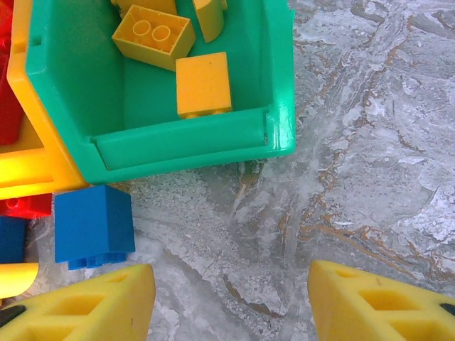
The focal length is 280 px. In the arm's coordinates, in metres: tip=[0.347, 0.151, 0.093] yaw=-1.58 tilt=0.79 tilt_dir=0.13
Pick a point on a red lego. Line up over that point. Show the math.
Red lego: at (35, 206)
Where the gripper would land: (249, 272)
Gap right in the picture ≈ -0.135 m
Gap up in the picture ≈ 0.042 m
Picture right, in the arm's axes = (cos(yaw), sin(yaw)) = (cos(-1.58), sin(-1.58)) = (-0.009, -1.000)
Picture up, in the arm's axes = (-sin(yaw), cos(yaw)) = (1.000, -0.009)
Move = gap right · picture right + gap up · picture up = -0.135 · (-0.009, -1.000) + 0.042 · (1.000, -0.009) = (0.043, 0.135) m
Target = tip + move = (0.347, 0.151) + (0.043, 0.135) = (0.390, 0.286) m
Length of the move = √(0.043² + 0.135²) = 0.142 m
Lined up already (within 0.02 m)? 0.142 ≥ 0.02, so no
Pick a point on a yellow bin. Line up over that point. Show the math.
Yellow bin: at (37, 166)
Where the gripper would land: (249, 272)
Gap right in the picture ≈ -0.114 m
Gap up in the picture ≈ 0.058 m
Picture right, in the arm's axes = (cos(yaw), sin(yaw)) = (cos(-1.58), sin(-1.58)) = (-0.009, -1.000)
Picture up, in the arm's axes = (-sin(yaw), cos(yaw)) = (1.000, -0.009)
Move = gap right · picture right + gap up · picture up = -0.114 · (-0.009, -1.000) + 0.058 · (1.000, -0.009) = (0.059, 0.113) m
Target = tip + move = (0.347, 0.151) + (0.059, 0.113) = (0.406, 0.264) m
Length of the move = √(0.059² + 0.113²) = 0.127 m
Lined up already (within 0.02 m)? 0.127 ≥ 0.02, so no
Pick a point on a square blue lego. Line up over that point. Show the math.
Square blue lego: at (94, 217)
Where the gripper would land: (249, 272)
Gap right in the picture ≈ -0.082 m
Gap up in the picture ≈ 0.030 m
Picture right, in the arm's axes = (cos(yaw), sin(yaw)) = (cos(-1.58), sin(-1.58)) = (-0.009, -1.000)
Picture up, in the arm's axes = (-sin(yaw), cos(yaw)) = (1.000, -0.009)
Move = gap right · picture right + gap up · picture up = -0.082 · (-0.009, -1.000) + 0.030 · (1.000, -0.009) = (0.031, 0.082) m
Target = tip + move = (0.347, 0.151) + (0.031, 0.082) = (0.378, 0.233) m
Length of the move = √(0.031² + 0.082²) = 0.088 m
Lined up already (within 0.02 m)? 0.088 ≥ 0.02, so no
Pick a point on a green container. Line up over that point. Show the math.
Green container: at (109, 102)
Where the gripper would land: (249, 272)
Gap right in the picture ≈ -0.084 m
Gap up in the picture ≈ 0.105 m
Picture right, in the arm's axes = (cos(yaw), sin(yaw)) = (cos(-1.58), sin(-1.58)) = (-0.009, -1.000)
Picture up, in the arm's axes = (-sin(yaw), cos(yaw)) = (1.000, -0.009)
Move = gap right · picture right + gap up · picture up = -0.084 · (-0.009, -1.000) + 0.105 · (1.000, -0.009) = (0.106, 0.083) m
Target = tip + move = (0.347, 0.151) + (0.106, 0.083) = (0.453, 0.234) m
Length of the move = √(0.106² + 0.083²) = 0.135 m
Lined up already (within 0.02 m)? 0.135 ≥ 0.02, so no
